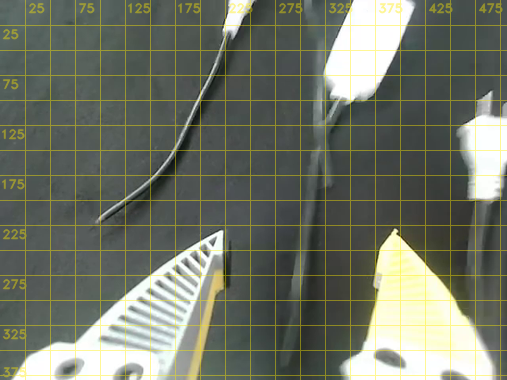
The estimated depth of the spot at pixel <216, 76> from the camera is 21 cm.
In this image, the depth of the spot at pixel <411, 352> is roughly 7 cm.
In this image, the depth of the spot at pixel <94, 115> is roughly 20 cm.
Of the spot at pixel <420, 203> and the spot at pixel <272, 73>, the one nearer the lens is the spot at pixel <420, 203>.
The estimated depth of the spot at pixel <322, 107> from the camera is 19 cm.
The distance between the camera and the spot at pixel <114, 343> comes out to 8 cm.
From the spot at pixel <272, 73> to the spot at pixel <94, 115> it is 10 cm.
